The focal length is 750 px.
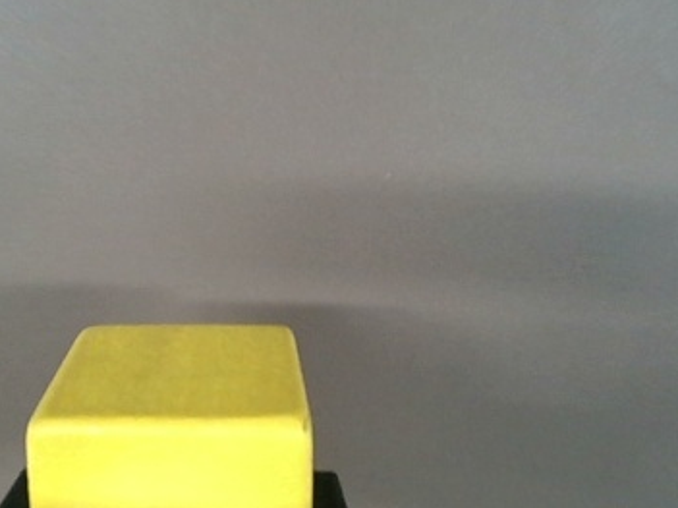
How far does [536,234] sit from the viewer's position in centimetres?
24.5

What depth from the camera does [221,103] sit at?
0.731 ft

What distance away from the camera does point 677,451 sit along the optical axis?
269 mm

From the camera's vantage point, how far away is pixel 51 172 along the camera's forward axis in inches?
8.70

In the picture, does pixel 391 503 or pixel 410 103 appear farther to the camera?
pixel 391 503

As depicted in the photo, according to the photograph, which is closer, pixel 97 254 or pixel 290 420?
pixel 290 420

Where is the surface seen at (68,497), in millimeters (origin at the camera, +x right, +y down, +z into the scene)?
(-47, 43, 125)

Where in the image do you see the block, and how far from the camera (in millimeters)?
(170, 493), 128 millimeters

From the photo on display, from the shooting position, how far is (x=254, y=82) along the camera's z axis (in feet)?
0.731

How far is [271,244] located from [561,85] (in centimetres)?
10.0

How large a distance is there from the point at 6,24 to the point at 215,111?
0.221ft

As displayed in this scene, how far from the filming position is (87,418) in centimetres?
12.5

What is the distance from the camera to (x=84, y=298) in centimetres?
23.1

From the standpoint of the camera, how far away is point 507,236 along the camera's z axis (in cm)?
24.4

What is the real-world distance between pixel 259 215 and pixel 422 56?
0.068 meters

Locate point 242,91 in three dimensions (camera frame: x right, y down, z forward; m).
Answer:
(-0.029, -0.049, 0.223)

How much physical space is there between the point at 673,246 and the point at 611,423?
62mm

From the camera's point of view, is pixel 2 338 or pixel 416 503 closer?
pixel 2 338
